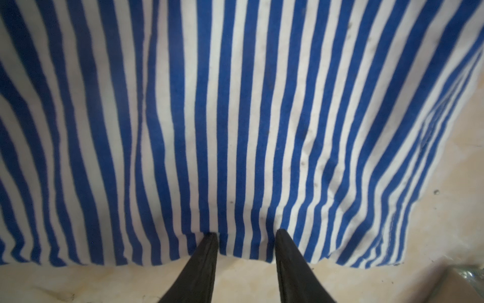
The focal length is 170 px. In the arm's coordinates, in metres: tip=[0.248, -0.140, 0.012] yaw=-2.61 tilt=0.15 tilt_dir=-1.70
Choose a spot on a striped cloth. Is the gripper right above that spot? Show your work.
Striped cloth: at (241, 119)
Spot straight below the gripper: (243, 242)
Error right in the image ~ -0.001 m
Error up in the image ~ 0.066 m
Image right, in the arm's axes = (cos(yaw), sin(yaw)) = (cos(-2.61), sin(-2.61)) = (-0.862, -0.507)
Image up, in the arm's axes = (-sin(yaw), cos(yaw)) = (0.507, -0.862)
Move = error right * image right + error up * image up = -0.001 * (-0.862, -0.507) + 0.066 * (0.507, -0.862) = (0.034, -0.056) m
New position = tip + move = (0.248, -0.140) + (0.034, -0.056) = (0.282, -0.196) m
Length of the move = sqrt(0.034**2 + (-0.056)**2) = 0.066 m
Lined up (within 0.02 m)? 0.066 >= 0.02, so no
